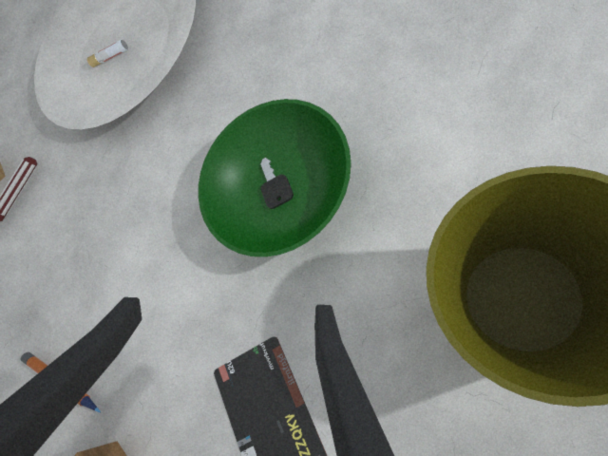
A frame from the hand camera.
Question: What's the camera depth reading for the screwdriver at x=16, y=185, in meters?
Answer: about 0.401m

Question: distance the bowl at x=292, y=154 and the cup at x=528, y=282
Report lengths in meters.
Answer: about 0.177m

Question: quick check: the point at x=521, y=276 or the key at x=275, y=187 closer to cam?
Answer: the point at x=521, y=276

Question: Which sits further from the lens, the point at x=567, y=370 or the cup at x=528, y=282?
Answer: the cup at x=528, y=282

Question: How far apart are the card at x=267, y=405 and the point at x=516, y=407 in real space, point to point, in meters?
Answer: about 0.146m

Question: Is the card at x=267, y=405 or the plate at x=117, y=77 the nearer one?
Answer: the card

Question: Which one's nearer, the bowl at x=292, y=154 or the battery at x=107, y=53?
Answer: the bowl

Question: Of the point at x=197, y=334 and the point at x=153, y=181, which is a longer way from the camera?
Answer: the point at x=153, y=181

